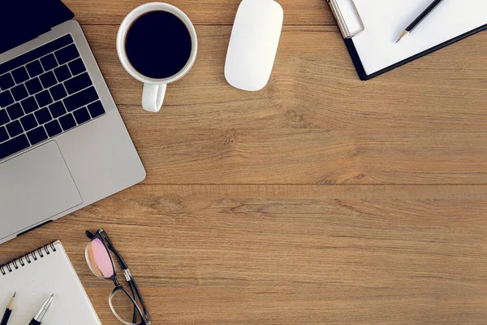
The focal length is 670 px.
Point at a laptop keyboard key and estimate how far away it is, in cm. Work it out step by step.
Pixel: (80, 99)
Edges: (65, 106), (96, 92)
Size in pixels = √((96 - 65)² + (106 - 92)²) = 34 px
Real size ≈ 3.9 cm
Distance from the camera = focal length × real size / size in pixels = 670 × 3.9 / 34 = 76.9 cm
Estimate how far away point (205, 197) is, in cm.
81.5
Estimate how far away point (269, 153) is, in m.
0.812
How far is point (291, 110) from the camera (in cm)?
80.8
